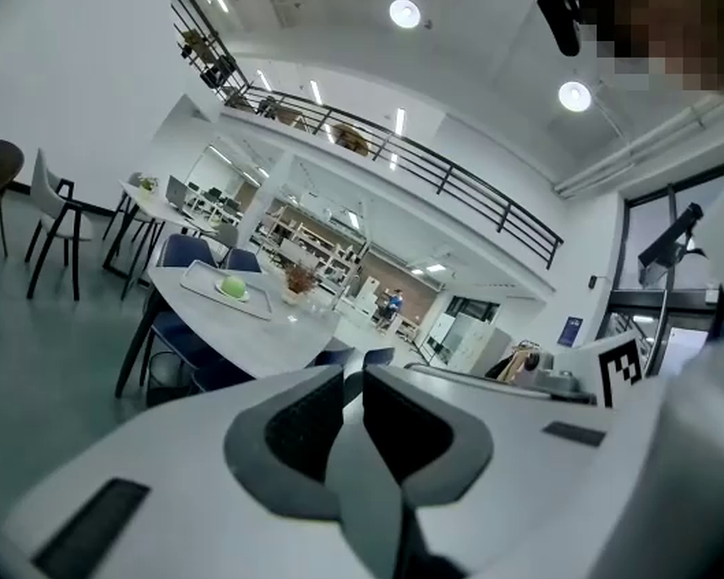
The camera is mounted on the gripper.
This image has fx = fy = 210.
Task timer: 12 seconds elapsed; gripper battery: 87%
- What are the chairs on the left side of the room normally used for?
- They are normally used for sitting on.
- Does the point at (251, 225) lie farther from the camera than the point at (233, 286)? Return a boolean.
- true
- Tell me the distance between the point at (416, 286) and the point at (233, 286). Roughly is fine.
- 6.2m
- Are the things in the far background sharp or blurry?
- They are rather blurry and lack fine detail.
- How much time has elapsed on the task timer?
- The task timer shows 12 seconds elapsed.
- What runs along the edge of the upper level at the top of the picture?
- A black metal railing
